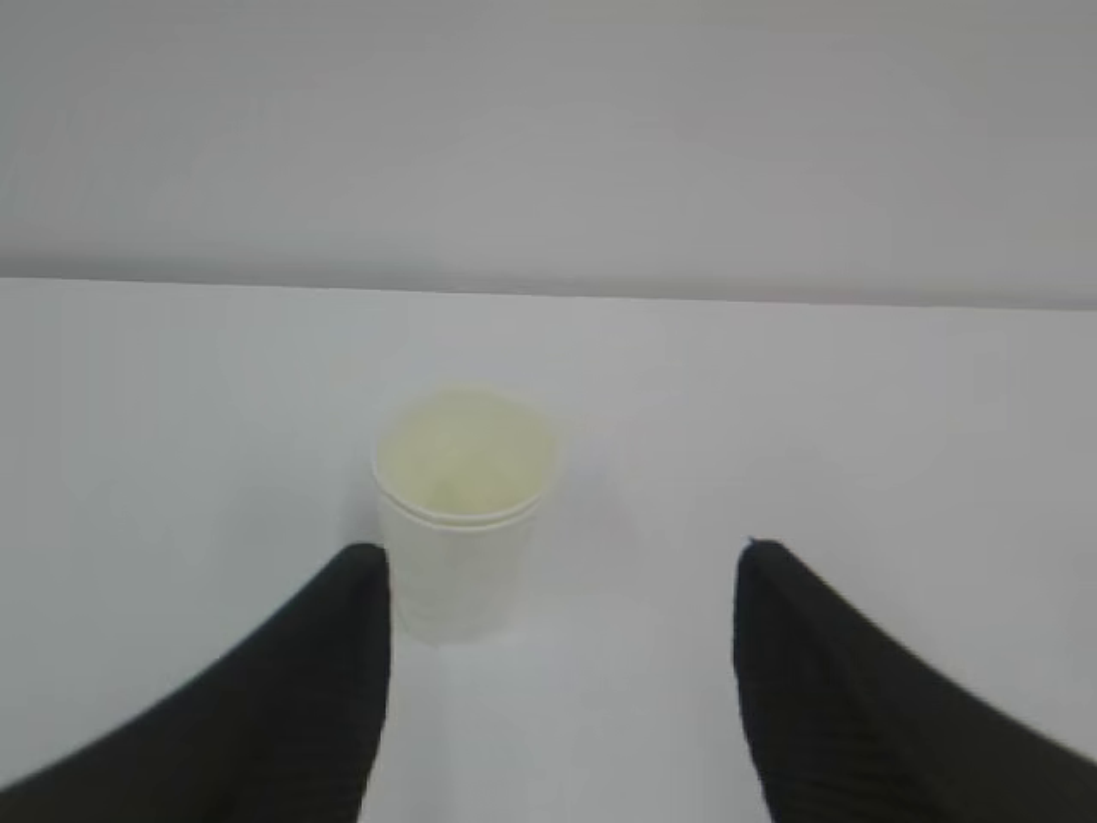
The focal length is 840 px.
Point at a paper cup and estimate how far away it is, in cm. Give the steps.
Position in the image: (467, 458)
Endpoints: (465, 390), (465, 640)
Span in the image = 640 − 390 = 250 px
True span ≈ 10.0 cm
Depth = focal length × true span / span in the image = 840 × 10.0 / 250 = 33.6 cm
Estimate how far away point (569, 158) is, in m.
0.51
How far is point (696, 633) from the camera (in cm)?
36.1
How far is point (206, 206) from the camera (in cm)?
51.1
